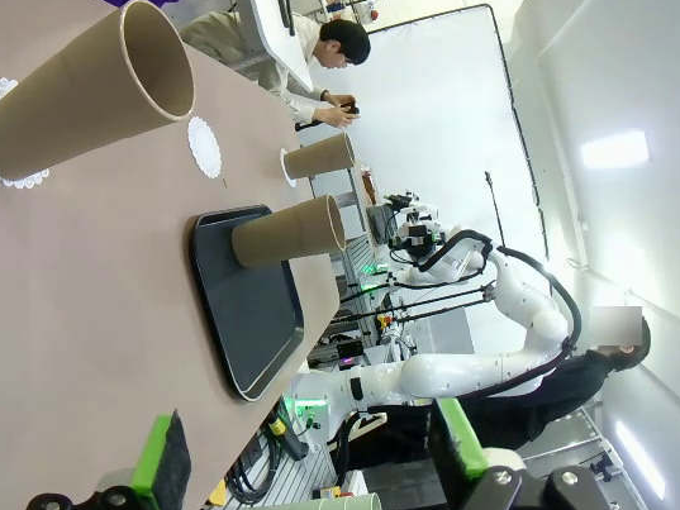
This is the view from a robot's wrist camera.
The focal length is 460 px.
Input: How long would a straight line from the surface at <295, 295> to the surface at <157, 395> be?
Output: 48.7 cm.
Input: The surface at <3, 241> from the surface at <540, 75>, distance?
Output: 446.1 cm.
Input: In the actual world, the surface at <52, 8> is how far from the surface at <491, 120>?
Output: 342.3 cm.
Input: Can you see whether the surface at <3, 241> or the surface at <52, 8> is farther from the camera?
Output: The surface at <52, 8>.
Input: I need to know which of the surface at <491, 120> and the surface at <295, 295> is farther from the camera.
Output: The surface at <491, 120>.
